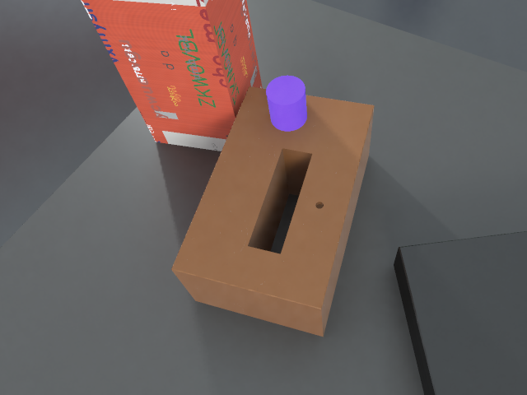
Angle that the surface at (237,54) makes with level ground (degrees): 90
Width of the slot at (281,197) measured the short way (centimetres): 2.2
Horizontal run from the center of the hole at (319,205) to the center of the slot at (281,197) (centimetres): 2.5
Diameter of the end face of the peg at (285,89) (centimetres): 2.7
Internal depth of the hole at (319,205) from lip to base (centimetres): 0.3
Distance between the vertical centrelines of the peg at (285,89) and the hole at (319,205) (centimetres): 7.7
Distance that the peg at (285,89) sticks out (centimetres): 2.8
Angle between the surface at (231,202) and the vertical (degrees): 90
